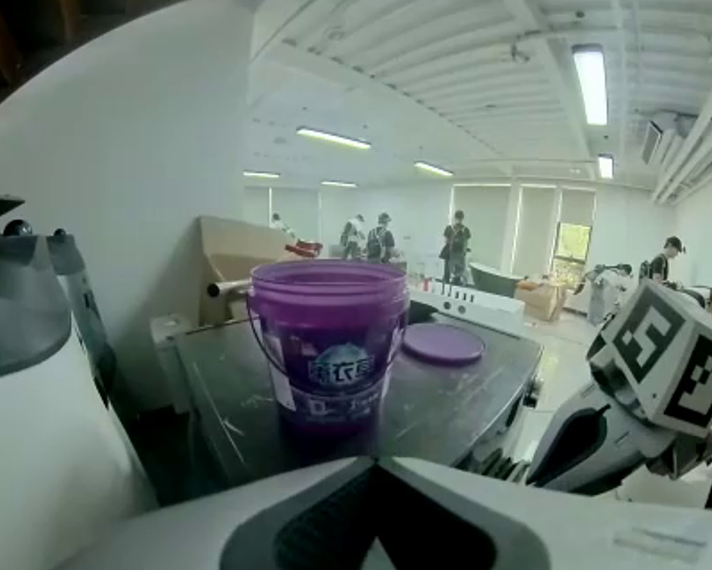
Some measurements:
Along the viewing direction, how far away is pixel (384, 140)? (Unit: m) 4.10 meters
I'd like the distance from the camera to pixel (498, 106). (Unit: m) 2.56 meters
the camera and pixel (141, 292) more than 2.2 meters apart? Answer yes or no. no
From where the camera is, is pixel (471, 295) the more distant one compared to pixel (571, 190)? Answer yes or no. no
Say how far pixel (571, 190) is from pixel (488, 147). (Unit: m) 1.95 meters
